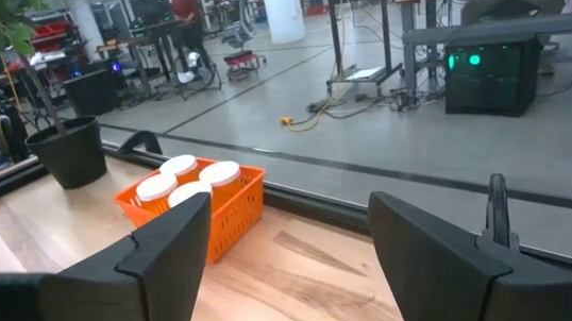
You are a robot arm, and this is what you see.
(1) Is the gripper going to be short of the white cap at (155, 187) even after moving 100mm in the direction it points? Return a boolean.
Solution: true
(2) How far laterally do the gripper fingers have to travel to be aligned with the basket at (238, 214) in mm? No need to be exact. Number only. Positive means left.
Solution: +30
(3) From the wrist camera, does the white cap at (155, 187) show up left or right of the gripper?
Solution: left
(4) What is the depth value of the basket at (238, 214) in mm? No need to be exact. Number only.
Solution: 355
